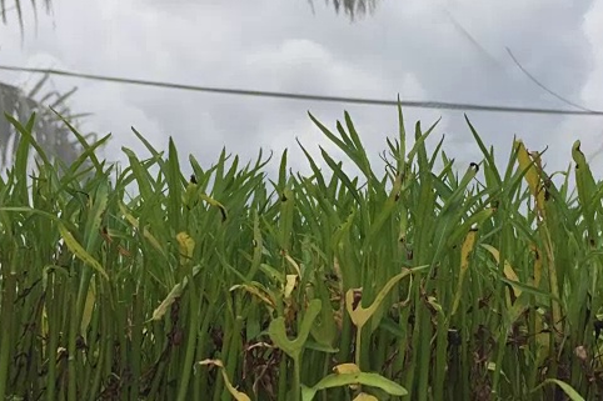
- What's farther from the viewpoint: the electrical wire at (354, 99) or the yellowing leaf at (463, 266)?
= electrical wire
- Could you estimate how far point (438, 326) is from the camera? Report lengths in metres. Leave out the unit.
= 1.25
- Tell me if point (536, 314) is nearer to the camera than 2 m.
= Yep
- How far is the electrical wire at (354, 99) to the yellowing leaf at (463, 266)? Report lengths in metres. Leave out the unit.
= 2.49
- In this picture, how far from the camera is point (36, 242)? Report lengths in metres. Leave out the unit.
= 1.30
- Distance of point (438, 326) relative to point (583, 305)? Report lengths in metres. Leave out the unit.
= 0.14
